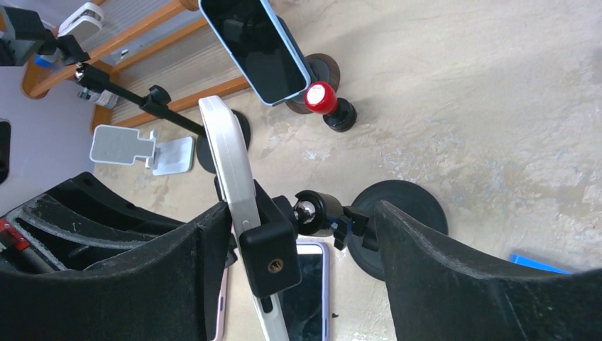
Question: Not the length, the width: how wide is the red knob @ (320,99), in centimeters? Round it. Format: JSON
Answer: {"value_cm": 4}

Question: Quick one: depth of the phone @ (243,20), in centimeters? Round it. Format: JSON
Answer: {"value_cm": 35}

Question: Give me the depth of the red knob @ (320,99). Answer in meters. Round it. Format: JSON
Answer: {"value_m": 0.35}

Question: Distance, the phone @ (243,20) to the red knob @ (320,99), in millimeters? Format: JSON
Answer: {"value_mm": 127}

